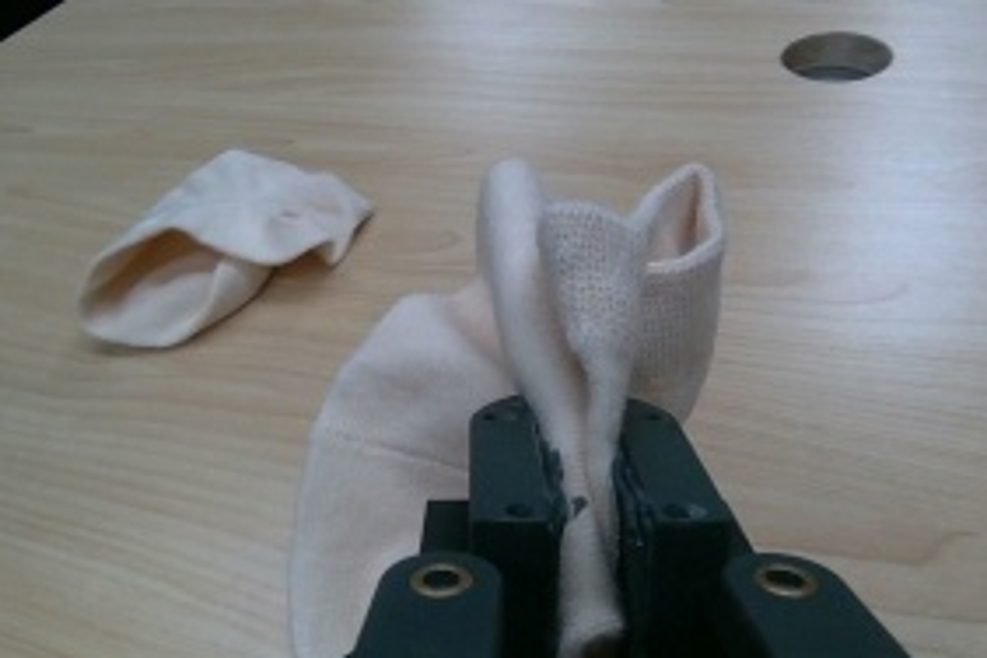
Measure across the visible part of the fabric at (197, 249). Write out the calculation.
Actual size ≈ 11.5 cm
Opposite edges: (79, 310), (335, 180)
Size in pixels = √((335 - 79)² + (310 - 180)²) = 287 px
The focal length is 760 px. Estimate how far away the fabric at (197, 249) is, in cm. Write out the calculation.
Depth = focal length · actual size / size in pixels = 760 · 11.5 / 287 = 30.5 cm
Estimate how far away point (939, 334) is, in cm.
24.3
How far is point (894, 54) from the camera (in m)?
0.36
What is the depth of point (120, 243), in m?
0.29
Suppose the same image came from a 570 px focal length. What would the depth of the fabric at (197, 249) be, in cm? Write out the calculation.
Depth = focal length · actual size / size in pixels = 570 · 11.5 / 287 = 22.8 cm
